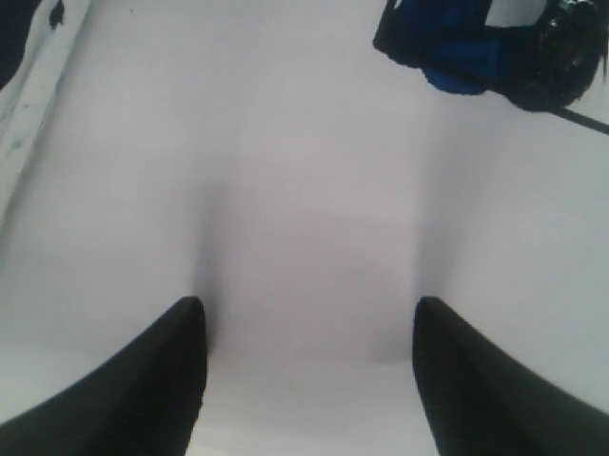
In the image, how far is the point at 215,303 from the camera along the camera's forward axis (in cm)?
13.1

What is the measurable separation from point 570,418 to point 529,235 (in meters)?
0.074

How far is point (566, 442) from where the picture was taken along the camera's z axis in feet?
0.201

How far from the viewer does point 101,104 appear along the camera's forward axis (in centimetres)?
13.6

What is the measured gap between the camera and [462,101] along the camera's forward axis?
136 mm

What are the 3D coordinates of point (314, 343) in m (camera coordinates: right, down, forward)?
(0.003, 0.038, 0.131)

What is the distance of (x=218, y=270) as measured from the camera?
13.2 cm

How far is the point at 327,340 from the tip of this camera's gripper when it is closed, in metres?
0.014

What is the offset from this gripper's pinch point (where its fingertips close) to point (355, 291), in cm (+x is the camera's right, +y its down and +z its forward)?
(1.3, -0.8, 1.2)

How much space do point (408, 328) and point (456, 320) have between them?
0.102 feet

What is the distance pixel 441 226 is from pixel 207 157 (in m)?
0.069

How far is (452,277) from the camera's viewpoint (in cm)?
13.2

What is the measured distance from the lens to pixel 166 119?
0.135m

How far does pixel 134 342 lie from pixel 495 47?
0.112 meters

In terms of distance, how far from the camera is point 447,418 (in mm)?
96

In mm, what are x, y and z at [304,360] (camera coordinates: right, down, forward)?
(0, 43, 131)

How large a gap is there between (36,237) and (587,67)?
15.4cm

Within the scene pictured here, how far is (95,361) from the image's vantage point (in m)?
0.130

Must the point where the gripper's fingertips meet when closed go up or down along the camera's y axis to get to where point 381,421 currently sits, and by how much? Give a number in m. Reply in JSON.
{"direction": "down", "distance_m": 0.027}

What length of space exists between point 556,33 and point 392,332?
3.50 inches

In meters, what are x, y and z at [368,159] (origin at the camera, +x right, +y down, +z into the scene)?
(0.019, -0.014, 0.135)

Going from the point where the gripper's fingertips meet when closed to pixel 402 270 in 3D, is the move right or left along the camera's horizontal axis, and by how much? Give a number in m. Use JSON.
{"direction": "right", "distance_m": 0.027}
